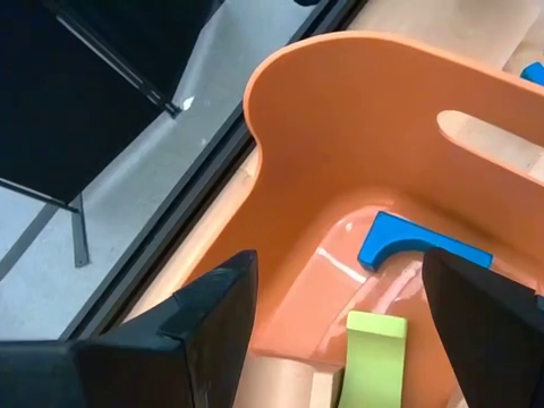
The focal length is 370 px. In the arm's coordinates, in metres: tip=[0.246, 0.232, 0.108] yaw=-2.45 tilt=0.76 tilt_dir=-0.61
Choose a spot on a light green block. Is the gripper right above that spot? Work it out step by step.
Light green block: pixel (376, 330)
Spot straight below the gripper: (371, 308)
Gap right in the image: about 0.005 m
Gap up in the image: about -0.013 m
Image right, in the arm's axes = (cos(yaw), sin(yaw)) = (cos(-2.45), sin(-2.45)) = (-0.770, -0.638)
Image up, in the arm's axes = (-sin(yaw), cos(yaw)) = (0.638, -0.770)
Move = gap right * image right + gap up * image up = 0.005 * (-0.770, -0.638) + (-0.013) * (0.638, -0.770) = (-0.012, 0.007) m
Target = tip + move = (0.246, 0.232) + (-0.012, 0.007) = (0.234, 0.239) m
Distance to move = sqrt((-0.012)^2 + 0.007^2) = 0.014 m
Lined up (within 0.02 m)? 0.014 < 0.02, so yes
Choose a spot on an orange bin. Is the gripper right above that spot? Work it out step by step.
Orange bin: pixel (349, 94)
Spot straight below the gripper: (371, 308)
Gap right in the image: about 0.005 m, ignoring height (the point only appears left of the landing spot because of the viewpoint)
Gap up in the image: about 0.075 m
Image right, in the arm's axes = (cos(yaw), sin(yaw)) = (cos(-2.45), sin(-2.45)) = (-0.770, -0.638)
Image up, in the arm's axes = (-sin(yaw), cos(yaw)) = (0.638, -0.770)
Move = gap right * image right + gap up * image up = 0.005 * (-0.770, -0.638) + 0.075 * (0.638, -0.770) = (0.044, -0.061) m
Target = tip + move = (0.246, 0.232) + (0.044, -0.061) = (0.290, 0.171) m
Distance to move = sqrt(0.044^2 + (-0.061)^2) = 0.075 m
Lined up (within 0.02 m)? 0.075 >= 0.02, so no
